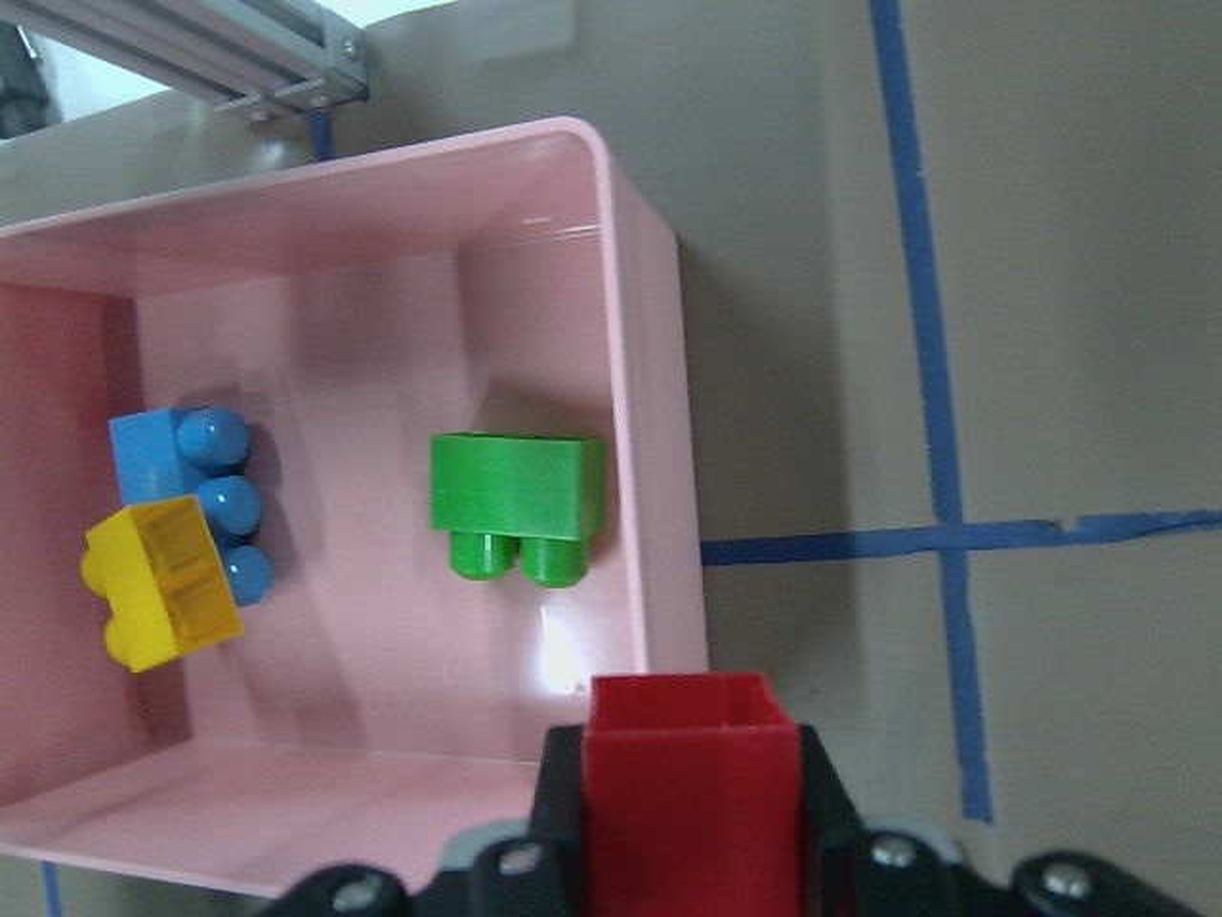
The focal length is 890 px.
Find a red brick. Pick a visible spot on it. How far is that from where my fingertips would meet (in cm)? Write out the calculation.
Where the fingertips would meet: at (680, 778), depth ≈ 16.0 cm
Red brick: at (688, 772), depth ≈ 13.0 cm
Forward = object depth − fingertip depth = 13.0 − 16.0 = -3.0 cm
Right of the fingertips ≈ -0.1 cm
Down from the fingertips ≈ -1.2 cm
Straight-line distance = √(forward² + right² + down²) = √((-3.0)² + (-0.1)² + (-1.2)²) = 3.2 cm
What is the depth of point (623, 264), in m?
0.255
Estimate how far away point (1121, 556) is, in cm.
30.2
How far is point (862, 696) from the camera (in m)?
0.334
